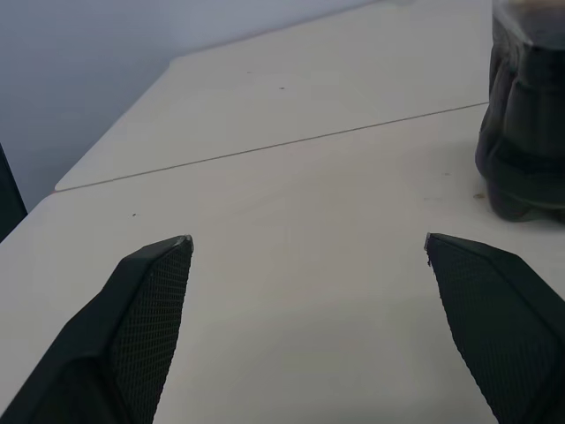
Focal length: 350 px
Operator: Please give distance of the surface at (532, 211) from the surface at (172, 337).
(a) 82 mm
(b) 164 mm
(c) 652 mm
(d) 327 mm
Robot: (b) 164 mm
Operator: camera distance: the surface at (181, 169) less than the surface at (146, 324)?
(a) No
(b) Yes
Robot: (a) No
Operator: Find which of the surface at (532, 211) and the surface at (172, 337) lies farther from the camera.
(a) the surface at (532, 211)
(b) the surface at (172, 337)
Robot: (a) the surface at (532, 211)
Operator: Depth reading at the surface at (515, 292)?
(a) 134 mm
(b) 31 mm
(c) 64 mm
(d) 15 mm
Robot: (c) 64 mm
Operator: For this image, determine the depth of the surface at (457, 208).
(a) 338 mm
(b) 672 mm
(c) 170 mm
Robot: (c) 170 mm
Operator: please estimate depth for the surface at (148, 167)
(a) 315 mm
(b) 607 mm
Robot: (a) 315 mm
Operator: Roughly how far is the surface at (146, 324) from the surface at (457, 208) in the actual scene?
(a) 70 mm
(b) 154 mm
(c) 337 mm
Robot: (b) 154 mm
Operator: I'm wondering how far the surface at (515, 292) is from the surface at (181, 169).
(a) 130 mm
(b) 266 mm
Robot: (b) 266 mm
